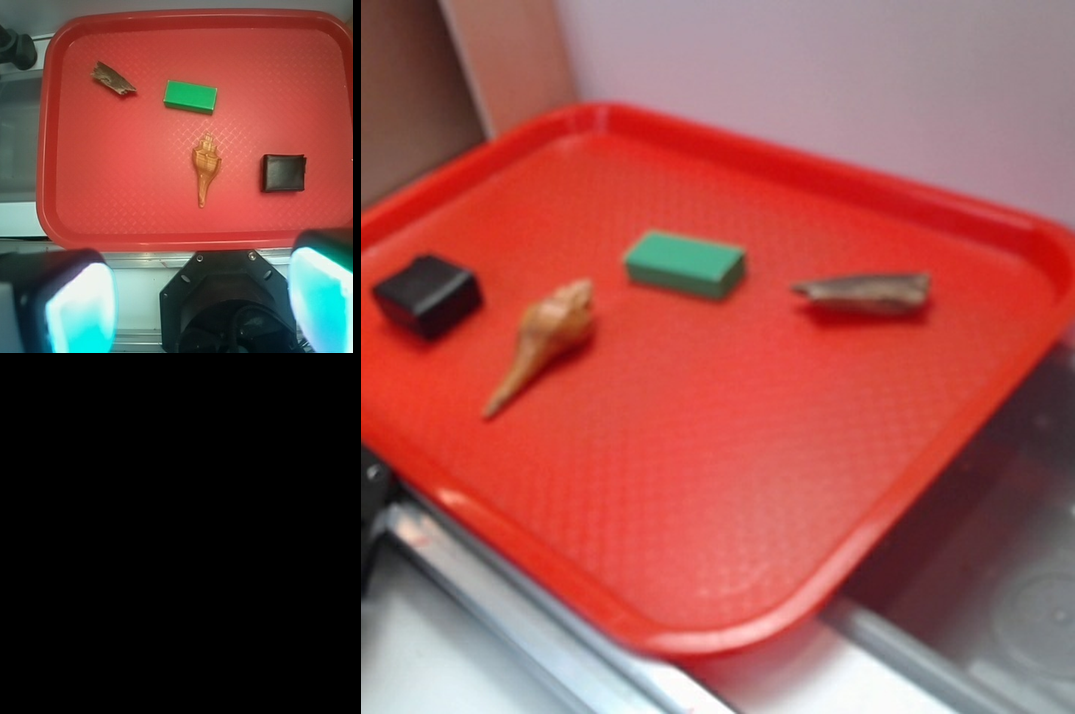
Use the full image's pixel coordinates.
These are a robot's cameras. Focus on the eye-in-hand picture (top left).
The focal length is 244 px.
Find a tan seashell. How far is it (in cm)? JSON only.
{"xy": [207, 169], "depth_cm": 27.5}
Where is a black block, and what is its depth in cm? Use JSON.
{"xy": [284, 173], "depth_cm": 27.3}
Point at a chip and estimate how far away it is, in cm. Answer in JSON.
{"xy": [114, 80], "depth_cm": 29.0}
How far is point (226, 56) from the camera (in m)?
0.30
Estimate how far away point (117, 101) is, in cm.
30.2
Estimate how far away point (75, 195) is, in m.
0.29
